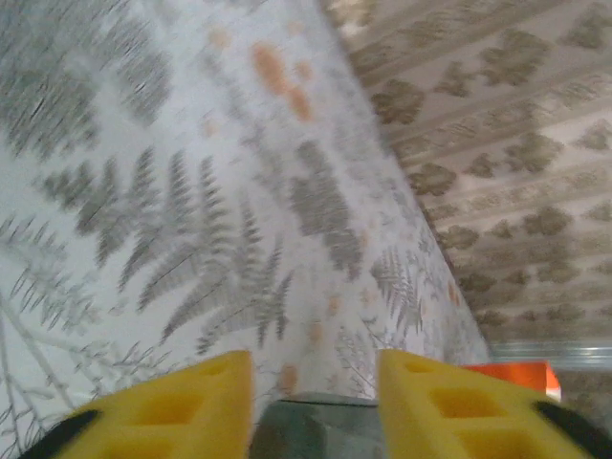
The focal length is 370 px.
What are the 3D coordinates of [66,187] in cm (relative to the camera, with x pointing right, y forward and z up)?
(-9.5, 14.4, 1.6)

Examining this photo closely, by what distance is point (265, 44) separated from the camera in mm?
283

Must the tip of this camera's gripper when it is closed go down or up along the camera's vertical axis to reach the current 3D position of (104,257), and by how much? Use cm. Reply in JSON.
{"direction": "up", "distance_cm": 2.3}

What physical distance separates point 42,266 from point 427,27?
1.425 ft

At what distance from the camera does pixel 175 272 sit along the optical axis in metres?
0.179

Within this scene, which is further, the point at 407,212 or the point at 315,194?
the point at 407,212

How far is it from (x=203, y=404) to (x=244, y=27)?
0.266 m

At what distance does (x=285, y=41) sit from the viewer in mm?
310

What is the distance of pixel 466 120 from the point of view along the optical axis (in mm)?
484

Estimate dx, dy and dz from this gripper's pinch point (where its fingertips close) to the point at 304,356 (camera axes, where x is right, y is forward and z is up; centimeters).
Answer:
(-0.5, 16.0, -5.2)

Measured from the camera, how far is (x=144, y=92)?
183mm

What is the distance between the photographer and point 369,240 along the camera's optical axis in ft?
1.248

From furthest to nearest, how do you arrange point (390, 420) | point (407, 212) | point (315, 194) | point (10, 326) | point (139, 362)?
point (407, 212) > point (315, 194) > point (139, 362) > point (10, 326) > point (390, 420)

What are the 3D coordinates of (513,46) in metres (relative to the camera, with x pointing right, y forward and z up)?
(0.227, 0.408, 0.203)

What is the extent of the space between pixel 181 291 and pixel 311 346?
0.116 meters

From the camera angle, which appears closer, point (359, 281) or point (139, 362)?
point (139, 362)

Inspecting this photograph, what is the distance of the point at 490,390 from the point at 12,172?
15.9cm

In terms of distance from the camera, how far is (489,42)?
1.349ft

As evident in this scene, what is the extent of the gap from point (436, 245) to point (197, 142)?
0.489 meters

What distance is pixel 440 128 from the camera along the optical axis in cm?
50.2

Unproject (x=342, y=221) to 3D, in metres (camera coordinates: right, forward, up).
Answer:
(0.030, 0.338, 0.008)

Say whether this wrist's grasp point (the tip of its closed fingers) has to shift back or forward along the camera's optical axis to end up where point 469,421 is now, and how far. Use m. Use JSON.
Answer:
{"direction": "back", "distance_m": 0.035}

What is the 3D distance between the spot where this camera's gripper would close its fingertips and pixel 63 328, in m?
0.100

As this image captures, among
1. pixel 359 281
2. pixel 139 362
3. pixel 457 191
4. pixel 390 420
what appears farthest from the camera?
pixel 457 191

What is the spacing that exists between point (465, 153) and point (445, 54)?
0.146 meters

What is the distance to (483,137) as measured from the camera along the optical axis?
19.59 inches

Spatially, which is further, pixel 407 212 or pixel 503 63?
pixel 407 212
